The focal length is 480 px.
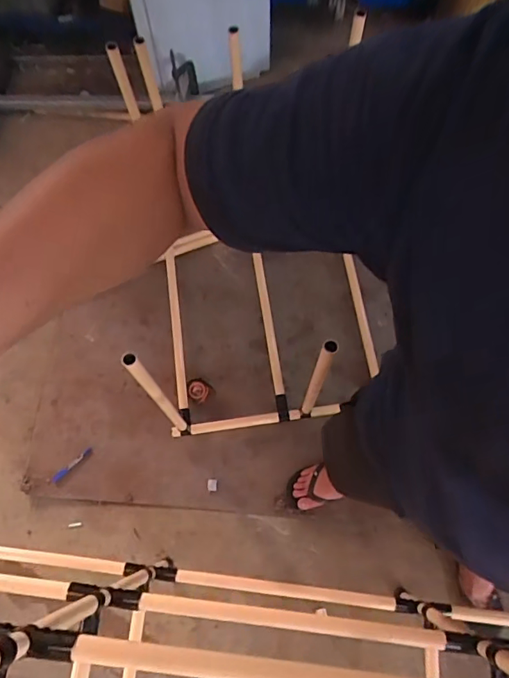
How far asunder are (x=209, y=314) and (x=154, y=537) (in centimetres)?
70.5

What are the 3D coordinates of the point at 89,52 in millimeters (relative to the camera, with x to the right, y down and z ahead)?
(-799, -1389, 2332)

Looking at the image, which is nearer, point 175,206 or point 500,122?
point 500,122

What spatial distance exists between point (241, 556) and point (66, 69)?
8.057 feet

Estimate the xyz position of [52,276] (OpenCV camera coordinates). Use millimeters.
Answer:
(-119, -37, 283)

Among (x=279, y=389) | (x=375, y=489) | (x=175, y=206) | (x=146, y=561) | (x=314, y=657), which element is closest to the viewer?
(x=175, y=206)

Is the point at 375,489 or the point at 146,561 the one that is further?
the point at 146,561

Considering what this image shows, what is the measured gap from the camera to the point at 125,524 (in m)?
1.394

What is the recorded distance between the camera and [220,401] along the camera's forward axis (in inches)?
58.69

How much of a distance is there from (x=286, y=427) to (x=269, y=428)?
53 millimetres

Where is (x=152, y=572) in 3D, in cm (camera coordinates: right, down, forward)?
(-24.5, 56.0, 115.4)

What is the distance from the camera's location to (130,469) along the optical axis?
143.4 centimetres

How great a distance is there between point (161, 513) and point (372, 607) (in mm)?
621

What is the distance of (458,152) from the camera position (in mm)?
224

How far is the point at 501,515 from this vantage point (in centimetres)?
35.7

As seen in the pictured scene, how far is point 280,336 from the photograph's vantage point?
162.0cm

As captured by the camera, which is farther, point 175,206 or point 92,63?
point 92,63

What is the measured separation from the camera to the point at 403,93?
9.22 inches

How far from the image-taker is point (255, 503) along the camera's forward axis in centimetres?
142.1

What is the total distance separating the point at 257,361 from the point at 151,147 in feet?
4.088

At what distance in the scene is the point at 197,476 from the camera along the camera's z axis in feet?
4.698

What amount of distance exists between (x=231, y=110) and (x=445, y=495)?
0.340 meters

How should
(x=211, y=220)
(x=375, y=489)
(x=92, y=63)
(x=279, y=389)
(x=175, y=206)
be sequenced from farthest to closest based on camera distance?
(x=92, y=63), (x=279, y=389), (x=375, y=489), (x=175, y=206), (x=211, y=220)
